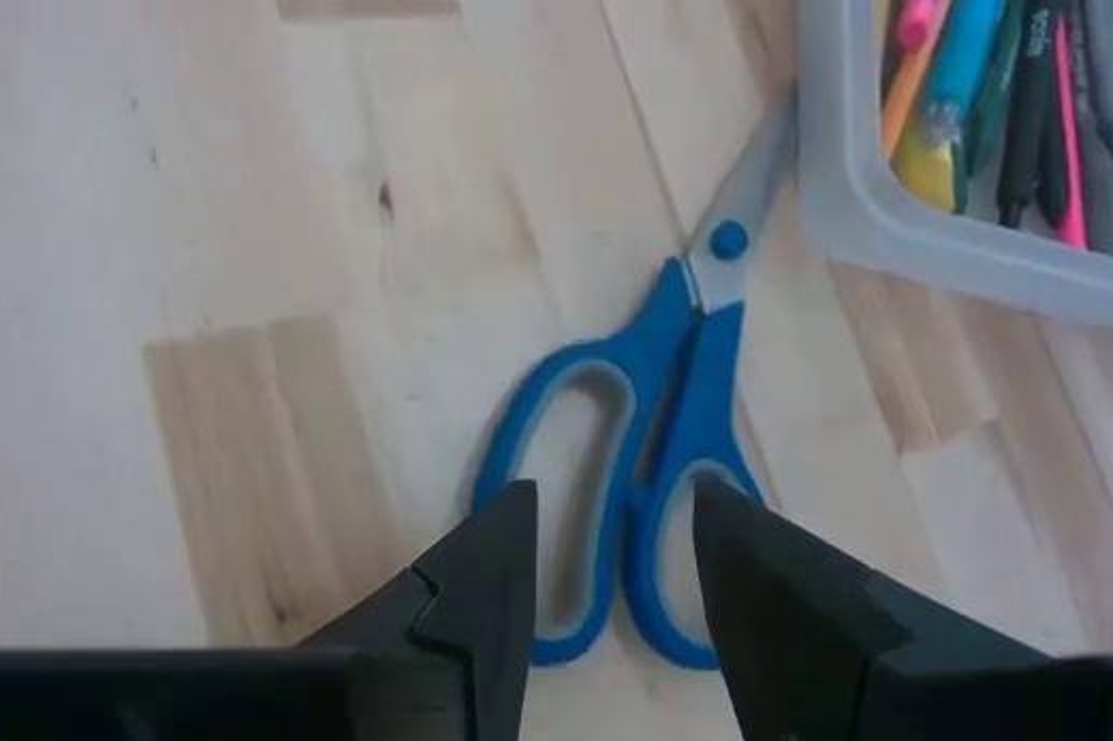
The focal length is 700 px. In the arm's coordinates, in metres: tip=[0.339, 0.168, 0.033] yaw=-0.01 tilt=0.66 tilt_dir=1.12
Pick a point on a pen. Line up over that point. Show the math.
Pen: pixel (968, 50)
Going straight down, the gripper lands at: (527, 518)
Error right in the image ≈ 0.131 m
Error up in the image ≈ 0.138 m
Image right, in the arm's axes = (cos(yaw), sin(yaw)) = (cos(-0.01), sin(-0.01)) = (1.000, -0.010)
Image up, in the arm's axes = (-sin(yaw), cos(yaw)) = (0.010, 1.000)
Move = error right · image right + error up · image up = 0.131 · (1.000, -0.010) + 0.138 · (0.010, 1.000) = (0.132, 0.137) m
New position = tip + move = (0.339, 0.168) + (0.132, 0.137) = (0.471, 0.305) m
Distance to move = √(0.132² + 0.137²) = 0.190 m
Lined up before moving (within 0.02 m)? 0.190 ≥ 0.02, so no
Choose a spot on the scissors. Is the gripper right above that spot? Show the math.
Scissors: pixel (673, 344)
Going straight down, the gripper lands at: (527, 518)
Error right in the image ≈ 0.039 m
Error up in the image ≈ 0.044 m
Image right, in the arm's axes = (cos(yaw), sin(yaw)) = (cos(-0.01), sin(-0.01)) = (1.000, -0.010)
Image up, in the arm's axes = (-sin(yaw), cos(yaw)) = (0.010, 1.000)
Move = error right · image right + error up · image up = 0.039 · (1.000, -0.010) + 0.044 · (0.010, 1.000) = (0.039, 0.044) m
New position = tip + move = (0.339, 0.168) + (0.039, 0.044) = (0.378, 0.212) m
Distance to move = √(0.039² + 0.044²) = 0.059 m
Lined up (within 0.02 m)? 0.059 ≥ 0.02, so no
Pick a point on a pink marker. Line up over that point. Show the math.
Pink marker: pixel (1073, 216)
Going straight down, the gripper lands at: (527, 518)
Error right in the image ≈ 0.184 m
Error up in the image ≈ 0.099 m
Image right, in the arm's axes = (cos(yaw), sin(yaw)) = (cos(-0.01), sin(-0.01)) = (1.000, -0.010)
Image up, in the arm's axes = (-sin(yaw), cos(yaw)) = (0.010, 1.000)
Move = error right · image right + error up · image up = 0.184 · (1.000, -0.010) + 0.099 · (0.010, 1.000) = (0.185, 0.097) m
New position = tip + move = (0.339, 0.168) + (0.185, 0.097) = (0.524, 0.265) m
Distance to move = √(0.185² + 0.097²) = 0.209 m
Lined up before moving (within 0.02 m)? 0.209 ≥ 0.02, so no
